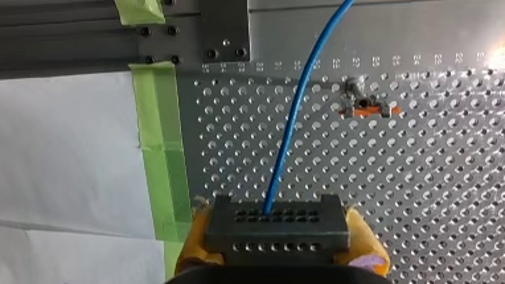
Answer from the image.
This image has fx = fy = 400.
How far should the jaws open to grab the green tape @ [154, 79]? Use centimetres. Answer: approx. 4.9cm
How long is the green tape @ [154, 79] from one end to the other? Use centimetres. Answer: approx. 21.5cm
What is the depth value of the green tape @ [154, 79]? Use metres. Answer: approx. 0.443m
